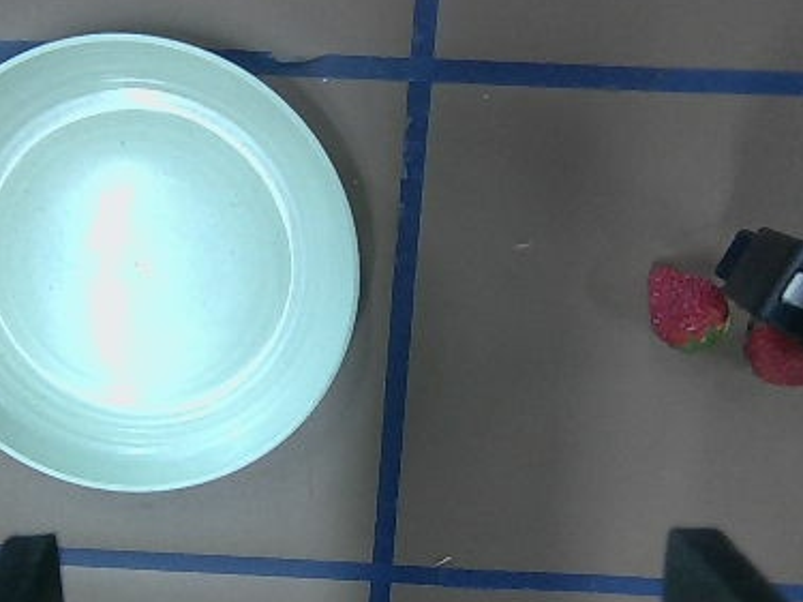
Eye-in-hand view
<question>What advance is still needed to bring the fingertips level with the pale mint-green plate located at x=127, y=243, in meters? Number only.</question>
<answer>0.282</answer>
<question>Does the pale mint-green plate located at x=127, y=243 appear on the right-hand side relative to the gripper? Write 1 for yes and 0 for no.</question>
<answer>0</answer>
